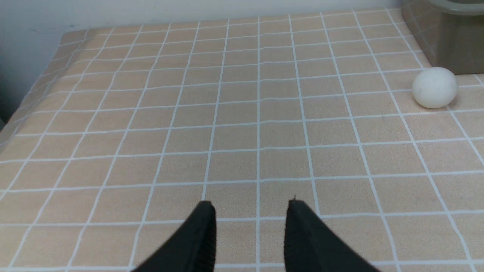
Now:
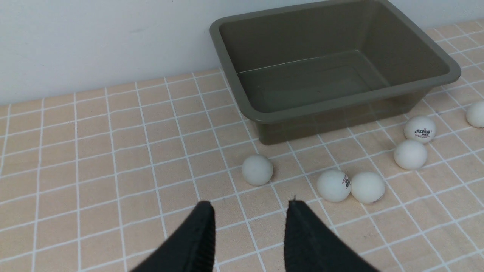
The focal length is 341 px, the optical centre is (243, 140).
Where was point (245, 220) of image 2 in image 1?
[412, 141]
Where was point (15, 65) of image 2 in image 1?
out of view
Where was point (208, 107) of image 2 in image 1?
[368, 36]
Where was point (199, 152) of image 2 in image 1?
[354, 73]
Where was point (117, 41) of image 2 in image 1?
out of view
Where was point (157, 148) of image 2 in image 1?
[305, 65]
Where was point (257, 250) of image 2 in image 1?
[428, 172]
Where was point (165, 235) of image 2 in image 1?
[306, 139]
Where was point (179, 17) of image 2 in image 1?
out of view
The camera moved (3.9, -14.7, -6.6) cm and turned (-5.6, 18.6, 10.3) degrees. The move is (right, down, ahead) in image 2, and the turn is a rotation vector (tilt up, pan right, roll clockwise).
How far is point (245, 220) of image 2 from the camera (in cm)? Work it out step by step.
Same point in image 1: (412, 141)
Lens distortion: small
With the camera's turn undone = (412, 141) rotated by (5.6, -18.6, -10.3) degrees = (286, 91)
Disparity in y = 91 - 220 = -129 px
Pixels from centre = 91 - 140 = -49 px
Depth = (focal length * move down - pixels from centre * move ahead) / disparity = (341 * (-14.7) - (-49) * (-6.6)) / (-129) = (-5012.7 - 323.4) / (-129) = -5336.1 / (-129) = 41.4 cm
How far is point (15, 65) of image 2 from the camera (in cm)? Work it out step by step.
Same point in image 1: out of view, so can't triangulate
Estimated depth: about 50.2 cm
